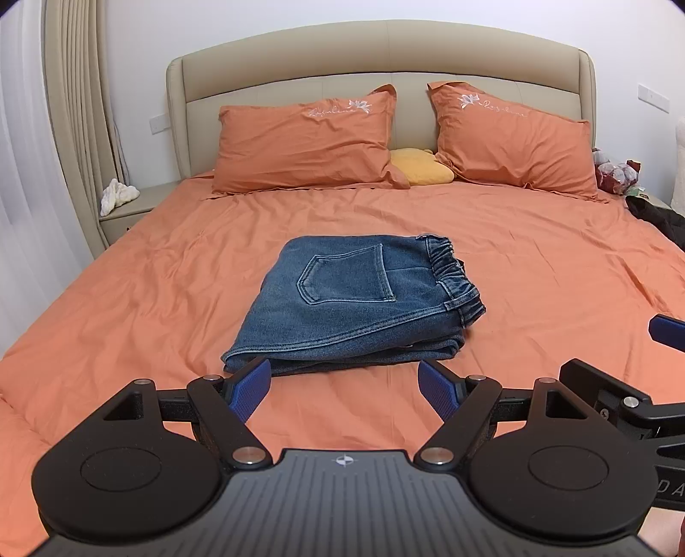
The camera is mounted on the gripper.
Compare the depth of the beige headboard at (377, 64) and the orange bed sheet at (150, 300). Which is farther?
The beige headboard
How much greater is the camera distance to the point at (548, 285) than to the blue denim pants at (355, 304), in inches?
Around 4.0 inches
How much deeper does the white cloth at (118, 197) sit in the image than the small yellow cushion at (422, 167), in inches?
Around 11.6 inches
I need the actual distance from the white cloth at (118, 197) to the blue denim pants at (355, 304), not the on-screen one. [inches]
Around 60.6 inches
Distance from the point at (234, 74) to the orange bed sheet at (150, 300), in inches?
Around 44.2 inches
